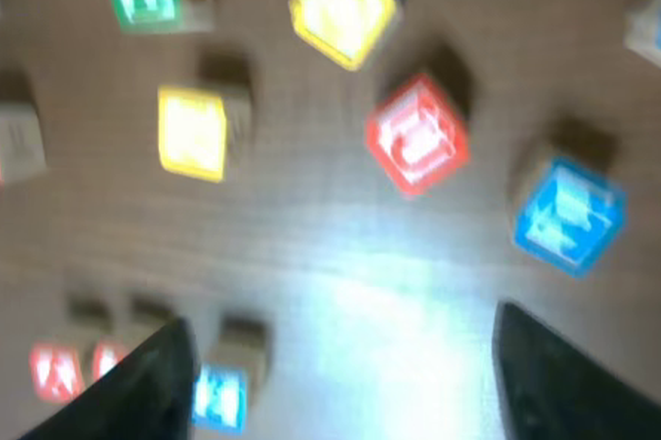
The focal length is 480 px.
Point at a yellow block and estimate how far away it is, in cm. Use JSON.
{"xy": [193, 122], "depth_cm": 20.2}
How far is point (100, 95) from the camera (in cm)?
24.5
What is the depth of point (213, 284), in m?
0.26
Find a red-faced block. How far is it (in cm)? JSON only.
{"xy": [418, 137], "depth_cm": 18.1}
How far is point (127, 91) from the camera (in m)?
0.24
